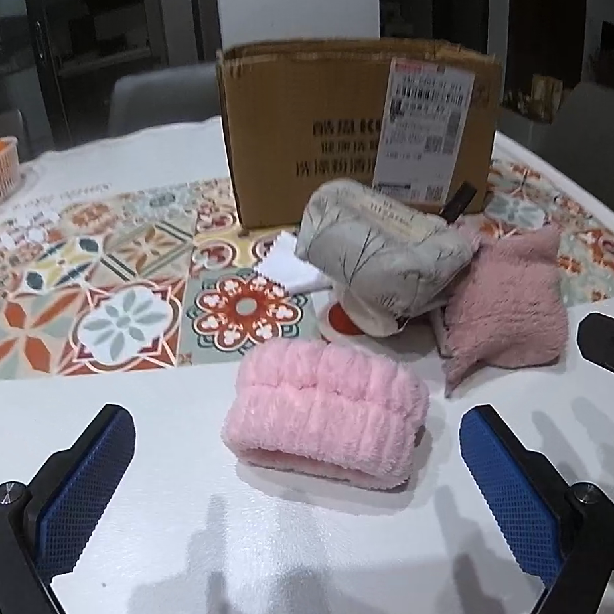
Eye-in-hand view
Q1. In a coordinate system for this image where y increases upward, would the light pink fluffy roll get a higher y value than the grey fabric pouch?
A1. no

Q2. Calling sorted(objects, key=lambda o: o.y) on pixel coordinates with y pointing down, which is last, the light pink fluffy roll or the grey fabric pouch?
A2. the light pink fluffy roll

